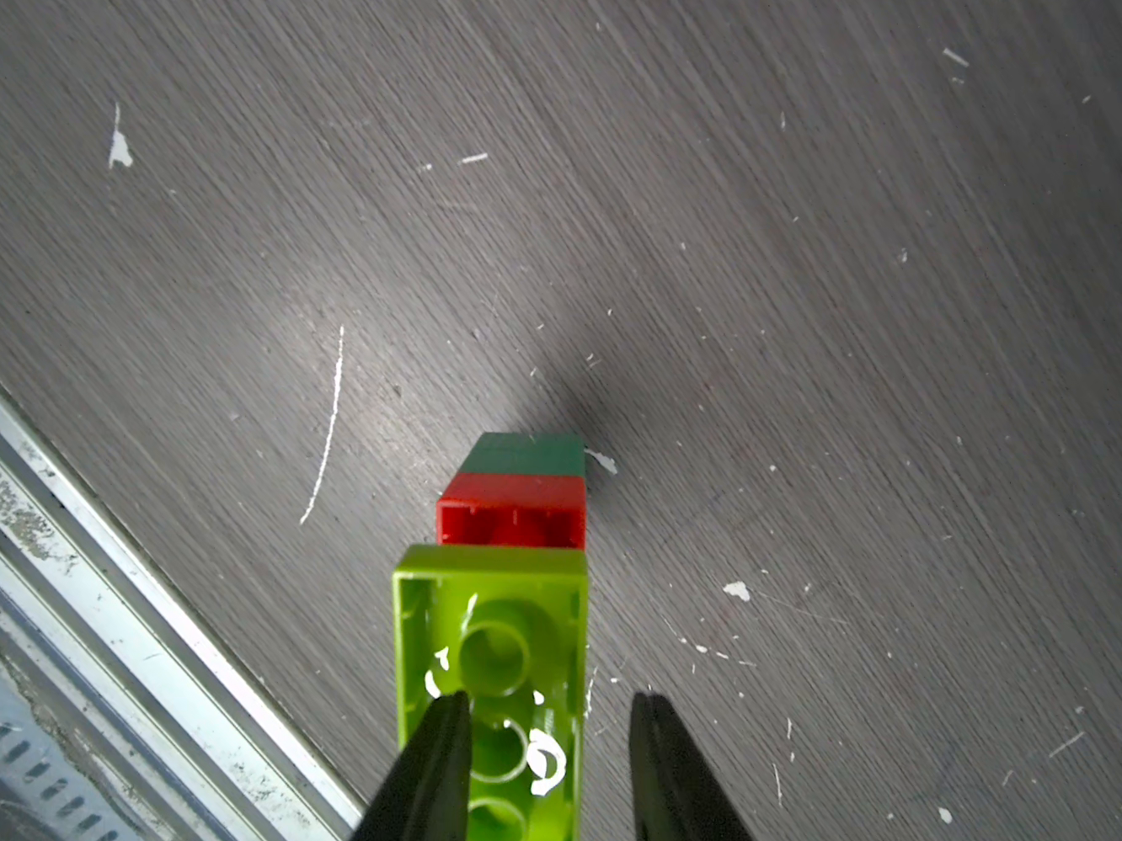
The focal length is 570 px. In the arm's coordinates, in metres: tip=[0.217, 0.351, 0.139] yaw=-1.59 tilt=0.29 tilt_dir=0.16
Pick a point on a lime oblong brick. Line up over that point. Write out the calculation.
Lime oblong brick: pixel (493, 674)
Where the gripper would land: (565, 721)
Gap right in the picture ≈ -0.011 m
Gap up in the picture ≈ 0.010 m
Picture right, in the arm's axes = (cos(yaw), sin(yaw)) = (cos(-1.59), sin(-1.59)) = (-0.019, -1.000)
Picture up, in the arm's axes = (-sin(yaw), cos(yaw)) = (1.000, -0.019)
Move = gap right × picture right + gap up × picture up = -0.011 × (-0.019, -1.000) + 0.010 × (1.000, -0.019) = (0.010, 0.011) m
New position = tip + move = (0.217, 0.351) + (0.010, 0.011) = (0.227, 0.362) m
Length of the move = √(0.010² + 0.011²) = 0.015 m
Lined up to begin with (within 0.02 m)? 0.015 < 0.02, so yes
